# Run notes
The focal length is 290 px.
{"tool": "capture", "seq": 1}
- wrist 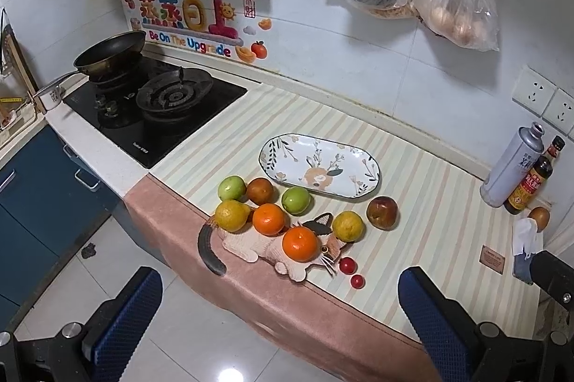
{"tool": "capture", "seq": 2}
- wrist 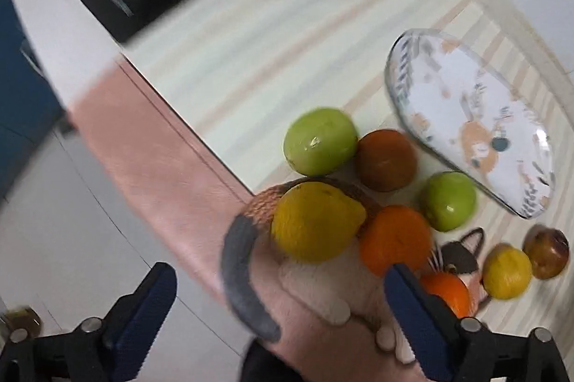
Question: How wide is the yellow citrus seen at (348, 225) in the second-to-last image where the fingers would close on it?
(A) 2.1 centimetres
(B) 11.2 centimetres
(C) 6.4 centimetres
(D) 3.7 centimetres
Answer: (C) 6.4 centimetres

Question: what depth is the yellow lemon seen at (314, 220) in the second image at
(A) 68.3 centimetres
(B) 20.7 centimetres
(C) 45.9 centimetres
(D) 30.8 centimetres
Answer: (B) 20.7 centimetres

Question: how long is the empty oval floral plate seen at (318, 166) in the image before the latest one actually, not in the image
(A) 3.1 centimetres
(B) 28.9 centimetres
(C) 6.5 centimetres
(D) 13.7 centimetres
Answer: (B) 28.9 centimetres

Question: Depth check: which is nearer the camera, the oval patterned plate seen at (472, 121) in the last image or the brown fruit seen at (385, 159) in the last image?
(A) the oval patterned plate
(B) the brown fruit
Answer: (B) the brown fruit

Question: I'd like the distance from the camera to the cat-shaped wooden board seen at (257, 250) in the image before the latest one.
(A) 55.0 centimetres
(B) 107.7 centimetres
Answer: (A) 55.0 centimetres

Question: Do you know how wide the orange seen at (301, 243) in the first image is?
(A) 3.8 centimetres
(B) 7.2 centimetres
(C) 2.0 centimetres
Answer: (B) 7.2 centimetres

